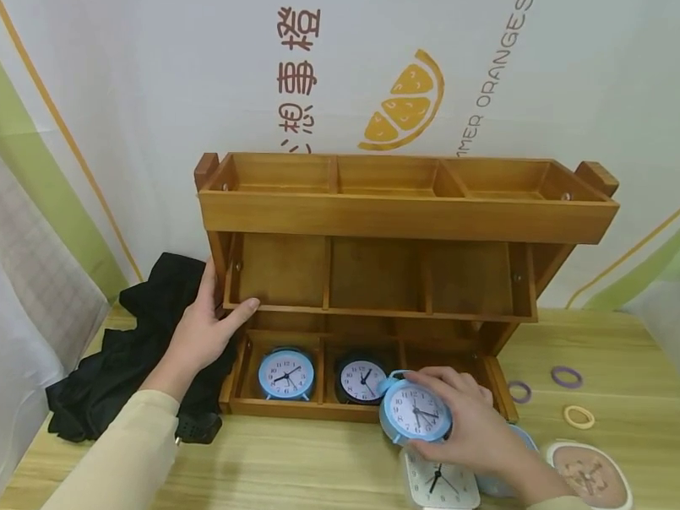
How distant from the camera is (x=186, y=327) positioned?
0.473 m

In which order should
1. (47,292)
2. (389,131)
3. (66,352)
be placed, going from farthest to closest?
1. (66,352)
2. (47,292)
3. (389,131)

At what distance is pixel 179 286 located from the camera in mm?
621

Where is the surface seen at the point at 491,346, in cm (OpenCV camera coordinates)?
(23.4, 15.8, 65.1)

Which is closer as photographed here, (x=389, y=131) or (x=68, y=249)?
(x=389, y=131)

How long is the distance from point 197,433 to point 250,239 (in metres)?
0.281

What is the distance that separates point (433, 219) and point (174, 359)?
1.096ft

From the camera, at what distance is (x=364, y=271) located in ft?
1.852

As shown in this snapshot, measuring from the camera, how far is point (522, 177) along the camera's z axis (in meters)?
0.498

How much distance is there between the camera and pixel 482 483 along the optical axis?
518 millimetres

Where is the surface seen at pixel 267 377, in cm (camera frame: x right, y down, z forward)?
(-11.4, 21.2, 61.5)

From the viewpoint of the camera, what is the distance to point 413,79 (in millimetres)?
435

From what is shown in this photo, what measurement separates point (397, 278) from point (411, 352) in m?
0.172

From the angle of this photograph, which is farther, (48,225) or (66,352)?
(66,352)

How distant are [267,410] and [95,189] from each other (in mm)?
427

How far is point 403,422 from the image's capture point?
0.526 m

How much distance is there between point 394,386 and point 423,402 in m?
0.041

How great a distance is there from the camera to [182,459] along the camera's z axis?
0.544 metres

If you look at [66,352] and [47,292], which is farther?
[66,352]

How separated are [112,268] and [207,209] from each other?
382 mm

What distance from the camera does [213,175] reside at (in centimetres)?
40.4

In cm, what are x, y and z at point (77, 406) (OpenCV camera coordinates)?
(-37.4, 24.0, 53.4)

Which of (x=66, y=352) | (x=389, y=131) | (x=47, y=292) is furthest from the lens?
(x=66, y=352)
